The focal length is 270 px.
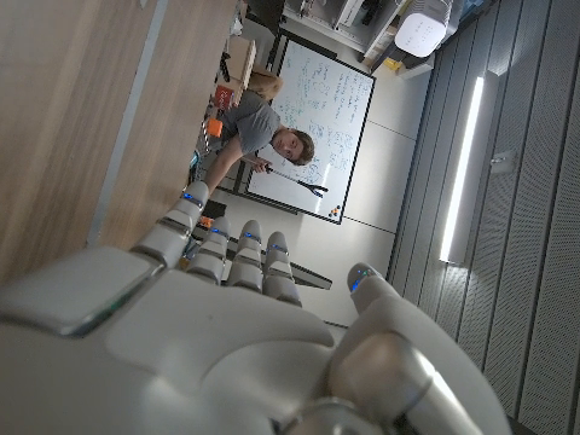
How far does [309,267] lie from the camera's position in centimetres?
235.3

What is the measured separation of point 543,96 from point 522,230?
737mm

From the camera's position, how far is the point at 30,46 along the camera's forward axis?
13.5 centimetres

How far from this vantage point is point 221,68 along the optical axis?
0.849 metres

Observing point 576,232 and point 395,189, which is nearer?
point 576,232

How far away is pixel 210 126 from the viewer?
1080 millimetres

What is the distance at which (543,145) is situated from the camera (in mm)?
1429

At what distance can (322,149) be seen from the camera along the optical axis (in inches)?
84.78

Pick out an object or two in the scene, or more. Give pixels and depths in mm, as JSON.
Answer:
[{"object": "whiteboard", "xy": [307, 115], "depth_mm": 2144}]

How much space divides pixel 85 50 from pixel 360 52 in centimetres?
270.7

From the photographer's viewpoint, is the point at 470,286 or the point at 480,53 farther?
the point at 480,53

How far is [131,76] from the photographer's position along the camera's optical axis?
22.8cm

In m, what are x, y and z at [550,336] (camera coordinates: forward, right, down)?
(1.171, 1.190, 0.502)

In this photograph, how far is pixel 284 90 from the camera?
6.954 ft

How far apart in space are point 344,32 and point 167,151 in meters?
2.468

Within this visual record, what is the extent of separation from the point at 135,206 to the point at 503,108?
2.242 metres

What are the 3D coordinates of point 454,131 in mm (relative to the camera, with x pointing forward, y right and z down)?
(2133, 1335, -644)

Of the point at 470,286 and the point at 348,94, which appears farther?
the point at 348,94
